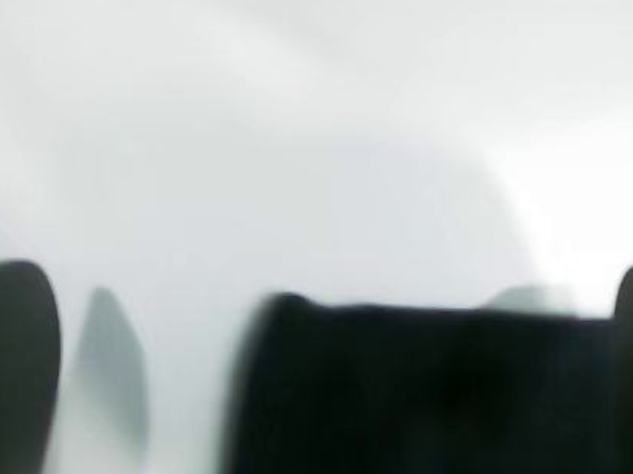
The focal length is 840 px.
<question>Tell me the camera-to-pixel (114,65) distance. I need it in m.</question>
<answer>0.144</answer>
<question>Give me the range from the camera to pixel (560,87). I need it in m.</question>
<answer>0.145</answer>
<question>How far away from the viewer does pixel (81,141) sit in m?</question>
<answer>0.143</answer>
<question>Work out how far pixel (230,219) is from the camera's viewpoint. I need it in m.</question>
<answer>0.143</answer>
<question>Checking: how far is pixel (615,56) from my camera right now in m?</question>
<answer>0.145</answer>
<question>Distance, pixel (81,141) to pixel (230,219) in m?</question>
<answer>0.027</answer>
